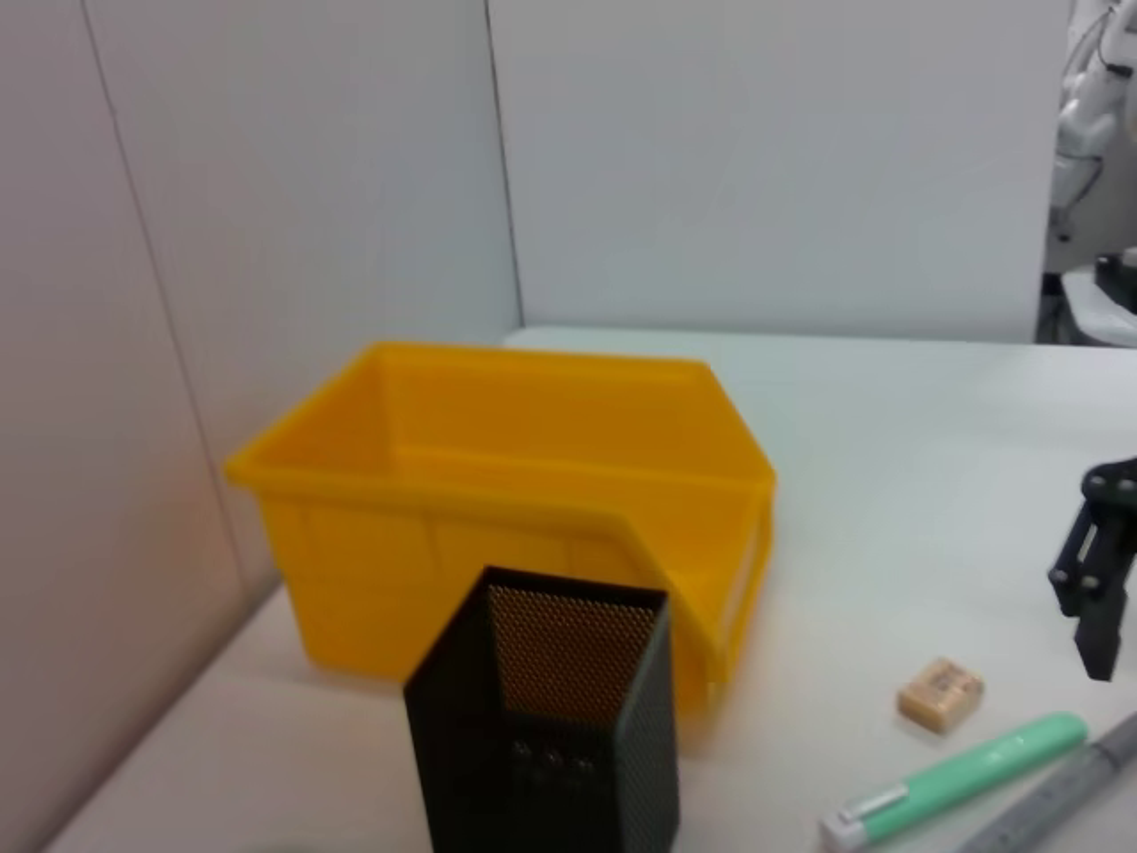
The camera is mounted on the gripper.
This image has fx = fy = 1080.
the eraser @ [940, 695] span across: 0.034m
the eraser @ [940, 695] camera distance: 0.458m
